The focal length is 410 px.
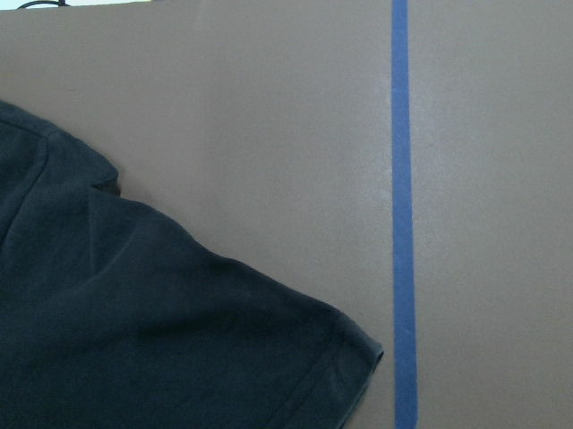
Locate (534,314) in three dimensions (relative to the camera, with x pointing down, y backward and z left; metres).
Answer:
(0.047, -0.192, -0.115)

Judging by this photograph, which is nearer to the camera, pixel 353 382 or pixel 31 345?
pixel 353 382

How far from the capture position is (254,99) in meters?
0.259

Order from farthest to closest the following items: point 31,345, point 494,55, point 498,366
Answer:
point 494,55 > point 31,345 > point 498,366

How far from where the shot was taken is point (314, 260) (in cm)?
21.4

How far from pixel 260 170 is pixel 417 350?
0.126 metres

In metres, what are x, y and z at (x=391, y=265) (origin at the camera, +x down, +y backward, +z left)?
(0.027, -0.208, -0.052)

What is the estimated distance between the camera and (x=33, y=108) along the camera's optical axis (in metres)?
0.279

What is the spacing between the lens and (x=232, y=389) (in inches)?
7.63

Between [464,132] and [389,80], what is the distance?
55 millimetres

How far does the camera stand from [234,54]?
0.276 meters

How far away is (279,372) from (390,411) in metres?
0.052

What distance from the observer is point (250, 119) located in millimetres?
254

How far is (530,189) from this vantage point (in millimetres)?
215

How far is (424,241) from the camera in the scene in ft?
0.692

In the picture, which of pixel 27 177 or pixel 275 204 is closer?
pixel 275 204

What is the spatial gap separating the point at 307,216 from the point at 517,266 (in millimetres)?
106

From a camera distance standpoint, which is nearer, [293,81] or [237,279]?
[237,279]

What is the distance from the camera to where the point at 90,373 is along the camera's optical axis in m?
0.204

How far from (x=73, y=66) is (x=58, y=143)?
0.216ft

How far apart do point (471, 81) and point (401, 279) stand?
0.129 meters

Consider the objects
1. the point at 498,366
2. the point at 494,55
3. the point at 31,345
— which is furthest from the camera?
the point at 494,55

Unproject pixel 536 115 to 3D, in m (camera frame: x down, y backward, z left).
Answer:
(-0.055, -0.231, -0.140)
